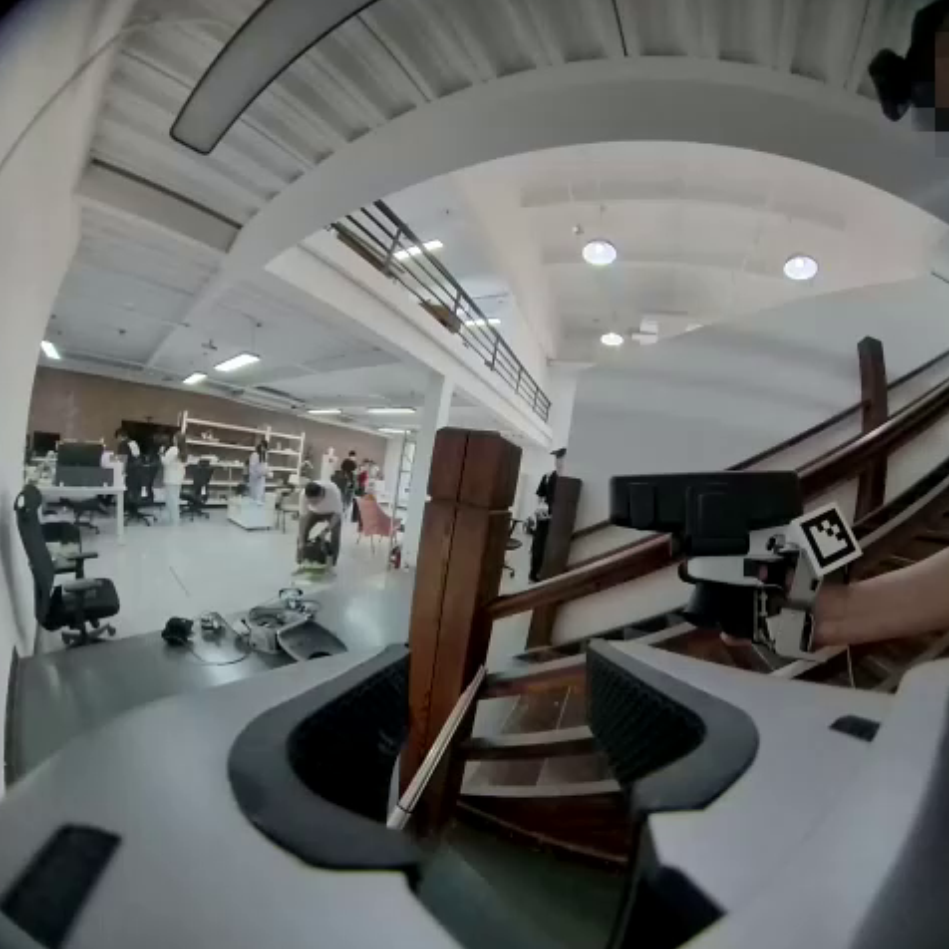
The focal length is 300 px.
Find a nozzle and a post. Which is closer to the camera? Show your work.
Nozzle: pixel (706, 509), depth ~ 31.6 cm
Post: pixel (461, 565), depth ~ 61.4 cm
Compare the depths: 31.6 < 61.4
Closer: nozzle
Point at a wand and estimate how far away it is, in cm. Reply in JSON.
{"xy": [441, 744], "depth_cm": 50.7}
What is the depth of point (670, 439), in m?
1.739
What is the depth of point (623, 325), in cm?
538.2
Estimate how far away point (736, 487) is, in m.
0.311
